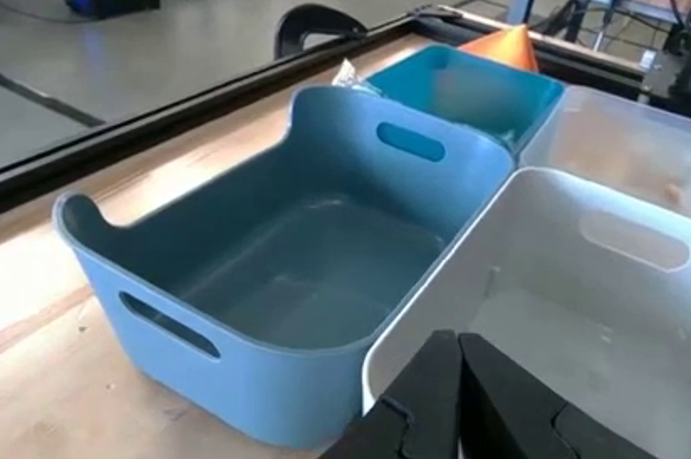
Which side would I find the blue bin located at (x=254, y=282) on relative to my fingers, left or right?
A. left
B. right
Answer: A
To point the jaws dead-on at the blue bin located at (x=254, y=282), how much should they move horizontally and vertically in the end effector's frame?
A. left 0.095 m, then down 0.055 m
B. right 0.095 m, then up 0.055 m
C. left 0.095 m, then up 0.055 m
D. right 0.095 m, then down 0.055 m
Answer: A
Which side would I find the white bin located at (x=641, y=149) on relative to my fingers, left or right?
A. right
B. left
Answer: A
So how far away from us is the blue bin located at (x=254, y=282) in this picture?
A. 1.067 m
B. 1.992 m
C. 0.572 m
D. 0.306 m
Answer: D
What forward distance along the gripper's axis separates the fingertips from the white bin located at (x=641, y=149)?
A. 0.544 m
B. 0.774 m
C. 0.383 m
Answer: C
